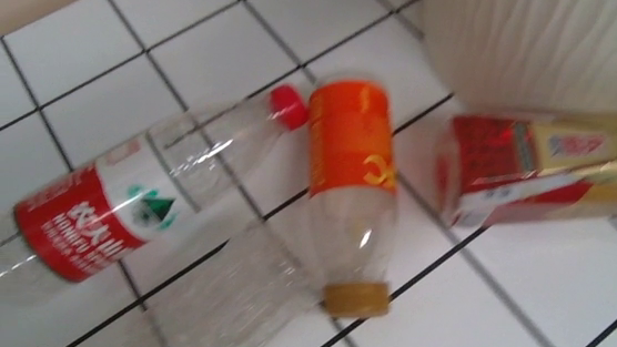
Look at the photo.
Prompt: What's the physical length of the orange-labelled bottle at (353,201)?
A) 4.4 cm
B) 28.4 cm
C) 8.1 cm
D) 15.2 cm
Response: D

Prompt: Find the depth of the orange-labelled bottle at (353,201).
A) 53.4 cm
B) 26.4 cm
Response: B

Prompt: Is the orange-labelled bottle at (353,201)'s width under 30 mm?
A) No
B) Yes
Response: A

